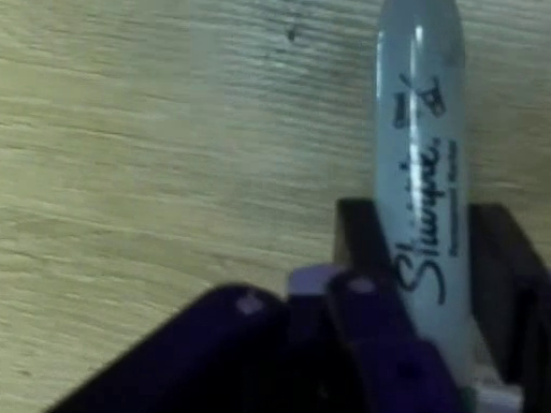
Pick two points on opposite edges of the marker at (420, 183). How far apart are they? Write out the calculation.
Actual size: about 1.9 cm
Endpoints: (374, 186), (464, 181)
Size in the image = sqrt((464 - 374)^2 + (186 - 181)^2) = 90 px
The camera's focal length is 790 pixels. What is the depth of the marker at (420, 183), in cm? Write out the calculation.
Depth = focal length * actual size / size in the image = 790 * 1.9 / 90 = 16.7 cm
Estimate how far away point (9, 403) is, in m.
0.300
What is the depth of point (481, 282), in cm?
15.7
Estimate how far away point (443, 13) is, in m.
0.177
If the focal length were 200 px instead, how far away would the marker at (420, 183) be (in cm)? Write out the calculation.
Depth = focal length * actual size / size in the image = 200 * 1.9 / 90 = 4.2 cm
